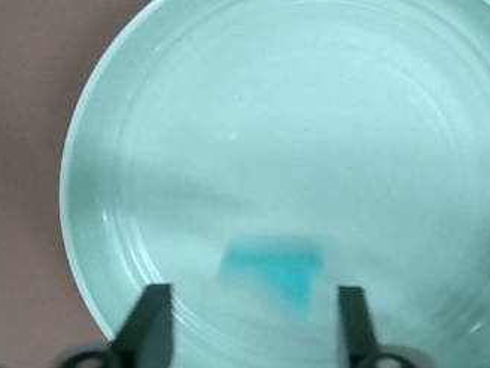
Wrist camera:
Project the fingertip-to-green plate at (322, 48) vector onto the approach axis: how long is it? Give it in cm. 7.3
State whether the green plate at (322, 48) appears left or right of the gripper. right
